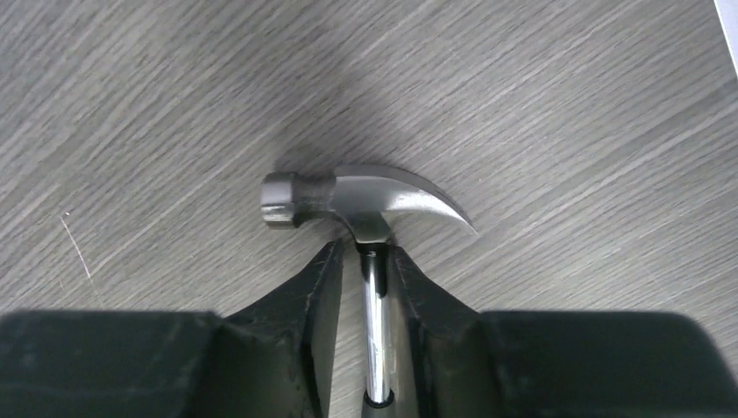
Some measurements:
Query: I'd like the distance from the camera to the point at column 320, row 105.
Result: 13.1 centimetres.
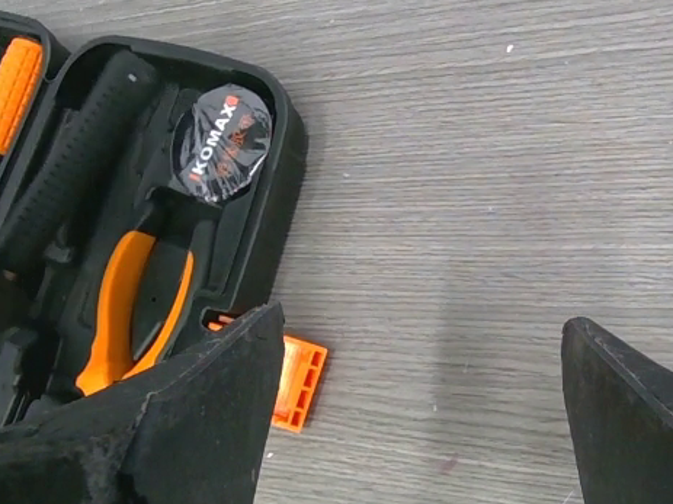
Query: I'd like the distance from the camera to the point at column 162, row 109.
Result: 32.6 centimetres.
